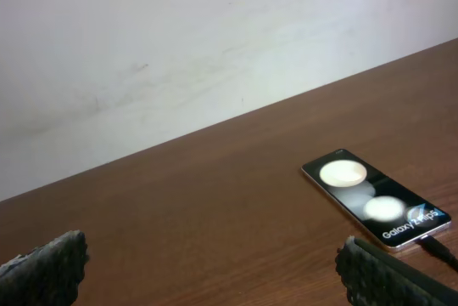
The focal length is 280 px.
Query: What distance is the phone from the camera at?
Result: About 27.9 cm
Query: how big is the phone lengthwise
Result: About 16.6 cm
